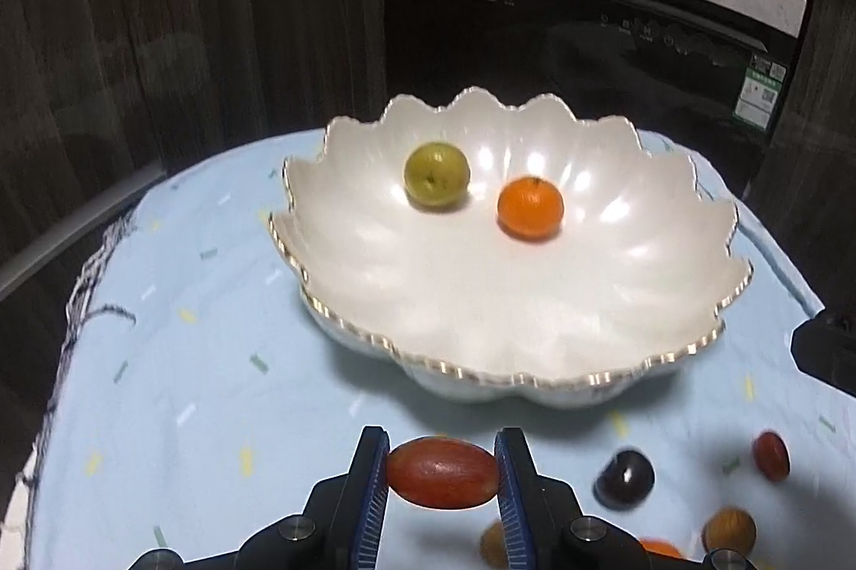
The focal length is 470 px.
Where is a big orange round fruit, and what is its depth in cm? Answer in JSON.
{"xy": [529, 203], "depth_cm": 30.1}
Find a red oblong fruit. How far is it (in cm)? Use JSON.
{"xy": [436, 472], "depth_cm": 10.8}
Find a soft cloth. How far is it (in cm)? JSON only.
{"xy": [206, 400], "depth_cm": 23.3}
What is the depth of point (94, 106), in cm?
39.6
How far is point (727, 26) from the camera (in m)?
0.364
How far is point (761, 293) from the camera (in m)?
0.295
